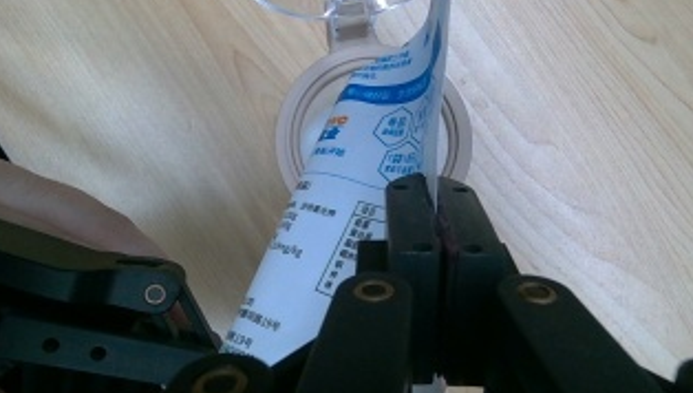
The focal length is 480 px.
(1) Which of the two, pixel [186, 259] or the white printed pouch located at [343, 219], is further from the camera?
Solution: The more distant is pixel [186, 259].
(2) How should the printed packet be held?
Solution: Grip it gently by its edge and keep it steady so that it doesn't tear or spill.
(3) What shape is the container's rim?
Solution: The rim is round.
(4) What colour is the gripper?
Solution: Black.
